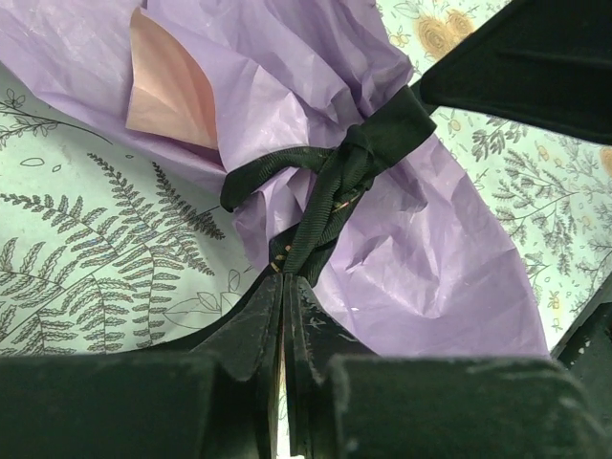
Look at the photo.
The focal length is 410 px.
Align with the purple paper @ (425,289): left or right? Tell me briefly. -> Relative to the gripper, the purple paper @ (425,289) is on the right.
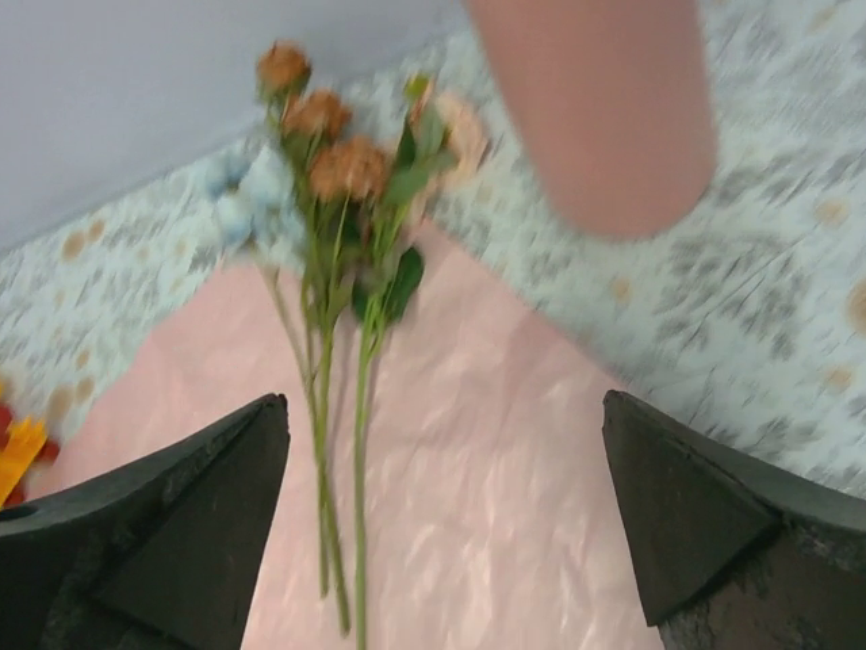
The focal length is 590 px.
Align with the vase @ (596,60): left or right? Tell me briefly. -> Relative to the gripper, the vase @ (596,60) is on the right.
